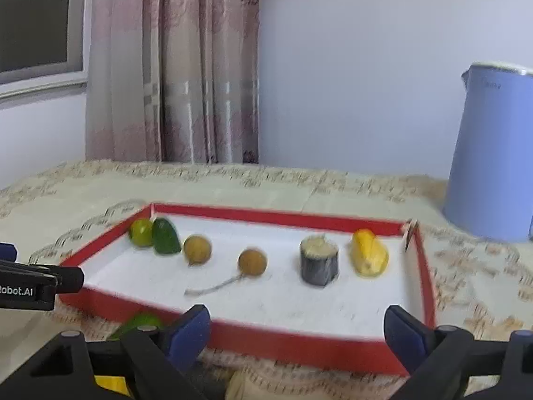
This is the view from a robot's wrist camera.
the blue kettle vs the dark cylinder, which is further away
Format: JSON
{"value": "blue kettle"}
the dark cylinder how wide
(in cm) Format: JSON
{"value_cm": 3}
Determine the distance from the blue kettle at (505, 152) to the red tray at (307, 348). (in cm) Format: JSON
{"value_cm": 36}
Range to the round green fruit in cm? Format: JSON
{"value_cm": 37}
